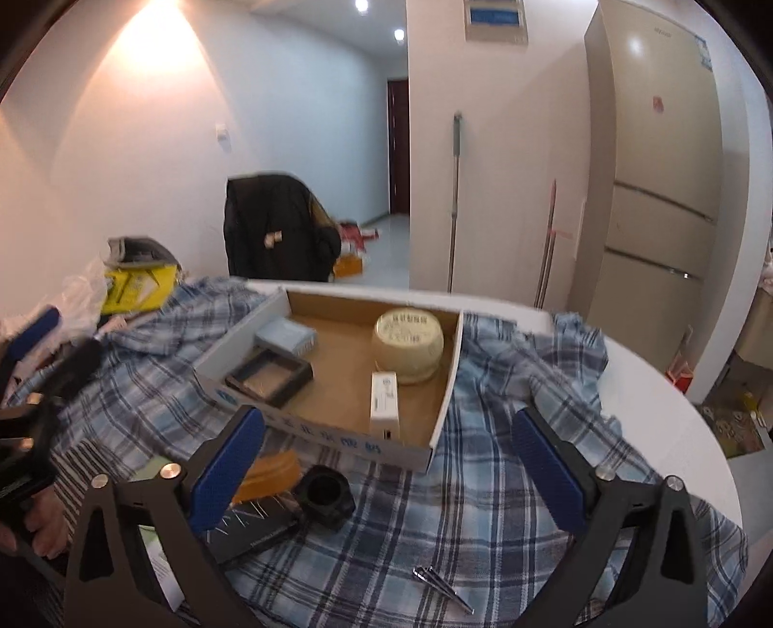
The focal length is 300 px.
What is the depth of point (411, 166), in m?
1.454
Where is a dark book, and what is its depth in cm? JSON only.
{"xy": [256, 524], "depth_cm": 14.5}
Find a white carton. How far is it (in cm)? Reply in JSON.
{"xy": [384, 404], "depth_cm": 21.8}
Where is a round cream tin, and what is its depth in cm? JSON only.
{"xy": [408, 343], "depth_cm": 27.5}
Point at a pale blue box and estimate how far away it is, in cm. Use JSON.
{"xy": [285, 336], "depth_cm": 33.4}
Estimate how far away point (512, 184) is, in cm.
127.9
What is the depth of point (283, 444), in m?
0.233
